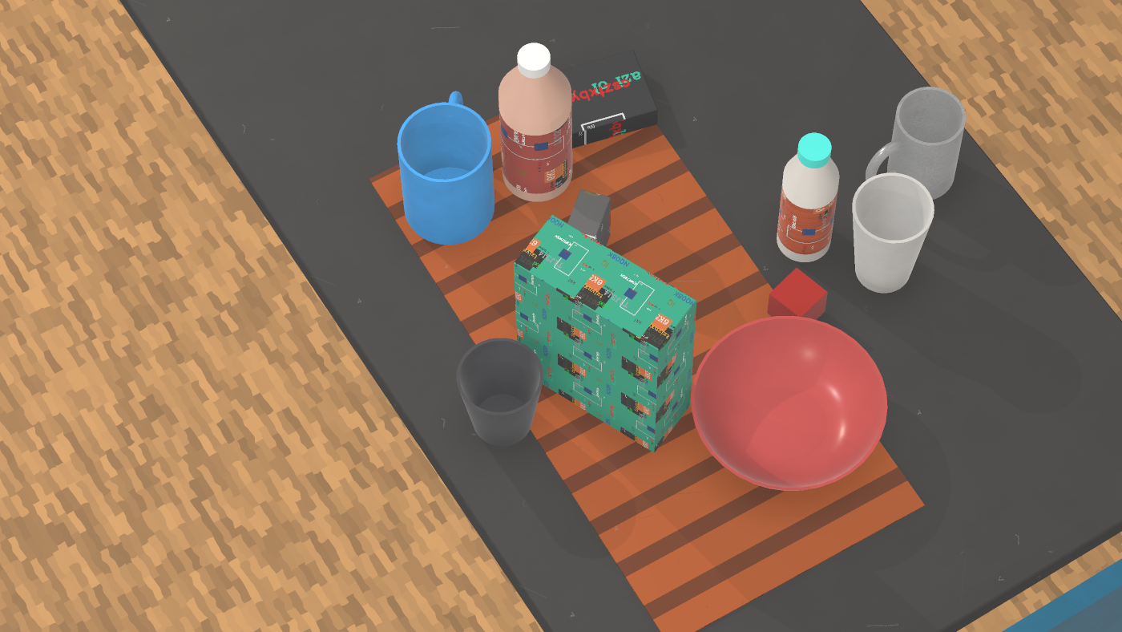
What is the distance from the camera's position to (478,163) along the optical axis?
289.2cm

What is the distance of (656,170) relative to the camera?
2.922m

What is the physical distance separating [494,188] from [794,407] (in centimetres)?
36.8

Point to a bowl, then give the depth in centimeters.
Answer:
(789, 403), 279.6 centimeters

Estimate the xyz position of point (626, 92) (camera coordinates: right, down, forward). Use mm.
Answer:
(63, -216, 2932)

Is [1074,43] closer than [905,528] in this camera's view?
No

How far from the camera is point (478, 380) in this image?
109.07 inches

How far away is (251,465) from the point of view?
3.731 meters

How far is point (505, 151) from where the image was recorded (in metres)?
2.858

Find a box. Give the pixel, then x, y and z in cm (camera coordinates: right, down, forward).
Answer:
(606, 332), at (3.9, 1.4, 263.8)

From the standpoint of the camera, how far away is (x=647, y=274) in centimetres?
263.6

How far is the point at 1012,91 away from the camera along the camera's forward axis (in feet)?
13.064

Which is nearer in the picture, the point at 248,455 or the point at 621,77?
the point at 621,77

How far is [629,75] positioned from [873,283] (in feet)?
1.047

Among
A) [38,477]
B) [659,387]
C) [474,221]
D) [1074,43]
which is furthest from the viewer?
[1074,43]

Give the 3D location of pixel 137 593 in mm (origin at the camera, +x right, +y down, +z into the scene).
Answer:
(-510, 334, 3651)

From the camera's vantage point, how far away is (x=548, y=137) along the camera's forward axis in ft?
9.216

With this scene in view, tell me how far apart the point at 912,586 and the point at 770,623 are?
0.435ft

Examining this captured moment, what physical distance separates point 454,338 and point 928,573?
0.492m
